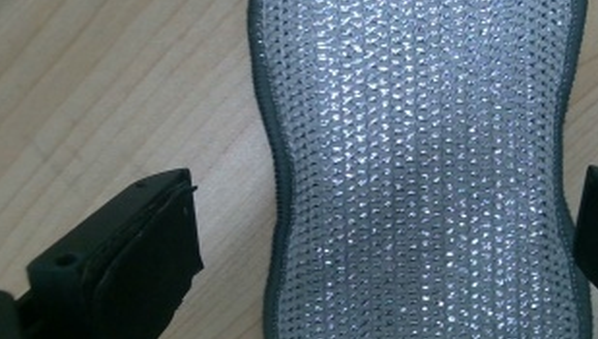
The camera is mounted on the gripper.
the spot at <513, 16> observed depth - 11.6 cm
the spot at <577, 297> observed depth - 11.8 cm
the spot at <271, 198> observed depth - 14.0 cm
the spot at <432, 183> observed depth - 12.1 cm
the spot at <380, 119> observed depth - 12.2 cm
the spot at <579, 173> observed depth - 12.4 cm
